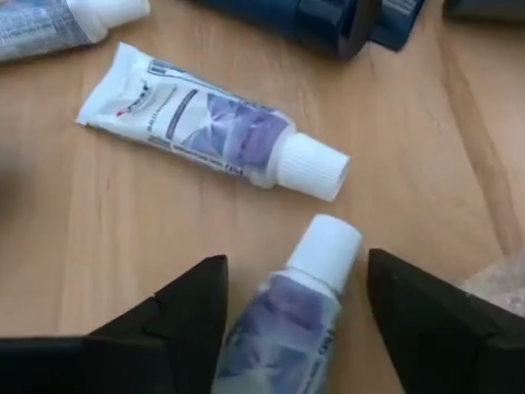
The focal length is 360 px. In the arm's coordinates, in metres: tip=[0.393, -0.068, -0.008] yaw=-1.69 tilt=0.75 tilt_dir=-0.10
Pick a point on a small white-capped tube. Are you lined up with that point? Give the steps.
Small white-capped tube: at (287, 317)
Going straight down, the gripper lands at: (296, 263)
Offset right in the picture ~ -0.004 m
Offset up in the picture ~ -0.018 m
Picture right, in the arm's axes = (cos(yaw), sin(yaw)) = (cos(-1.69), sin(-1.69)) = (-0.119, -0.993)
Picture up, in the arm's axes = (-sin(yaw), cos(yaw)) = (0.993, -0.119)
Move = offset right * picture right + offset up * picture up = -0.004 * (-0.119, -0.993) + (-0.018) * (0.993, -0.119) = (-0.017, 0.006) m
Target = tip + move = (0.393, -0.068) + (-0.017, 0.006) = (0.376, -0.062) m
Distance to move = sqrt((-0.017)**2 + 0.006**2) = 0.018 m
Lined up (within 0.02 m)? 0.018 < 0.02, so yes
